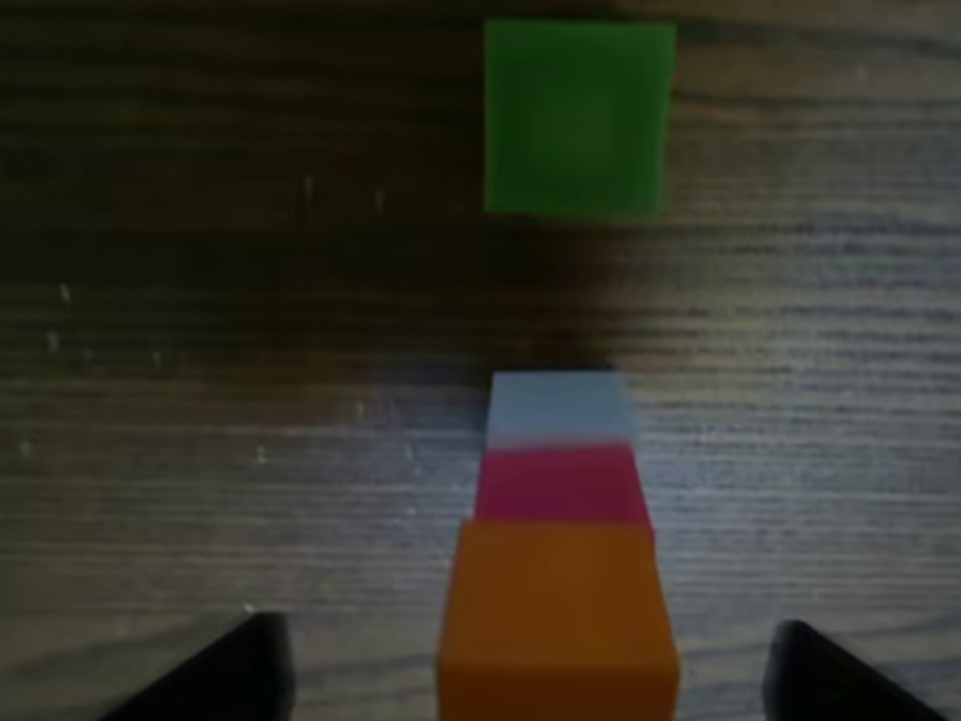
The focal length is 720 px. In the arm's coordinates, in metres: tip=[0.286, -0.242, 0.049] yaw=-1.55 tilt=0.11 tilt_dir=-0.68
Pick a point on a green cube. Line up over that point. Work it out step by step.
Green cube: pixel (576, 73)
Where the gripper would land: (521, 663)
Error right in the image ≈ 0.009 m
Error up in the image ≈ 0.074 m
Image right, in the arm's axes = (cos(yaw), sin(yaw)) = (cos(-1.55), sin(-1.55)) = (0.021, -1.000)
Image up, in the arm's axes = (-sin(yaw), cos(yaw)) = (1.000, 0.021)
Move = error right × image right + error up × image up = 0.009 × (0.021, -1.000) + 0.074 × (1.000, 0.021) = (0.074, -0.007) m
New position = tip + move = (0.286, -0.242) + (0.074, -0.007) = (0.360, -0.249) m
Distance to move = √(0.074² + (-0.007)²) = 0.074 m
Lined up to begin with (within 0.02 m)? 0.074 ≥ 0.02, so no
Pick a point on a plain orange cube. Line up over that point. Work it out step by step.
Plain orange cube: pixel (558, 653)
Where the gripper would land: (521, 663)
Error right in the image ≈ 0.004 m
Error up in the image ≈ 0.017 m
Image right, in the arm's axes = (cos(yaw), sin(yaw)) = (cos(-1.55), sin(-1.55)) = (0.021, -1.000)
Image up, in the arm's axes = (-sin(yaw), cos(yaw)) = (1.000, 0.021)
Move = error right × image right + error up × image up = 0.004 × (0.021, -1.000) + 0.017 × (1.000, 0.021) = (0.017, -0.004) m
New position = tip + move = (0.286, -0.242) + (0.017, -0.004) = (0.303, -0.246) m
Distance to move = √(0.017² + (-0.004)²) = 0.017 m
Lined up to begin with (within 0.02 m)? 0.017 < 0.02, so yes
